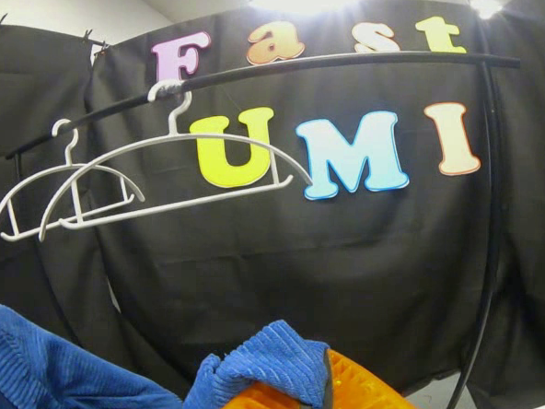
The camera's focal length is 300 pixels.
Estimate the camera's range to pixel (284, 390). Give it in millimetres. Answer in JSON.
Answer: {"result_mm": 93}
How far is pixel (479, 86) from pixel (284, 390) (millimetres)? Answer in JSON.
Answer: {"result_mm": 1225}
In this picture, how far from the camera is pixel (251, 182) (millimetres)? Answer in JSON.
Answer: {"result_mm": 991}
Give me the depth of pixel (422, 186). Give it in millimetres. Answer in JSON.
Answer: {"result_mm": 886}
What's the distance from my viewpoint to pixel (479, 86) (millimetres)? Answer in JSON.
Answer: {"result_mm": 837}
Find the depth of pixel (318, 139). Give it in millimetres. Answer in JSON.
Answer: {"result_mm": 947}
How long would a straight line from pixel (422, 186) to pixel (388, 83) be (millimetres)? Answer in JSON.
Answer: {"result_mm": 434}
Give the 3D distance separating pixel (251, 182) and pixel (400, 15). Give it in millimetres. Answer in JSON.
Answer: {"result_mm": 987}
